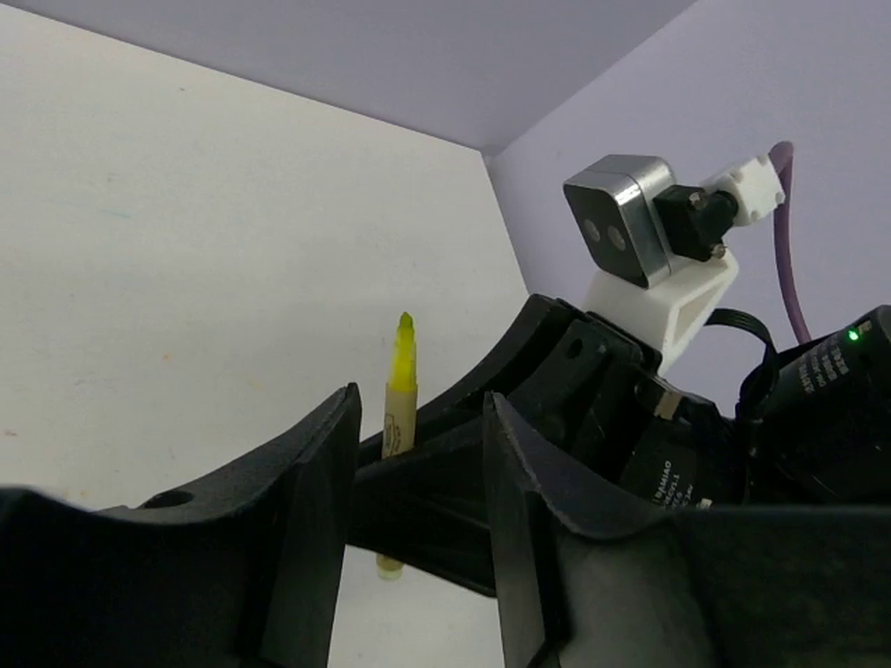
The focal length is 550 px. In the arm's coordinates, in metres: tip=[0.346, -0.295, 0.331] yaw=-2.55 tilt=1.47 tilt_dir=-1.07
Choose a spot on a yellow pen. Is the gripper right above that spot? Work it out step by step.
Yellow pen: pixel (400, 404)
Going straight down, the gripper lands at: (104, 548)
Offset right in the picture ~ 0.016 m
Offset up in the picture ~ 0.015 m
Picture right, in the arm's axes = (cos(yaw), sin(yaw)) = (cos(-2.55), sin(-2.55)) = (-0.830, -0.558)
Picture up, in the arm's axes = (-sin(yaw), cos(yaw)) = (0.558, -0.830)
Move = offset right * picture right + offset up * picture up = 0.016 * (-0.830, -0.558) + 0.015 * (0.558, -0.830) = (-0.005, -0.021) m
New position = tip + move = (0.346, -0.295) + (-0.005, -0.021) = (0.341, -0.316) m
Length of the move = sqrt((-0.005)**2 + (-0.021)**2) = 0.022 m
Lined up (within 0.02 m)? 0.022 >= 0.02, so no
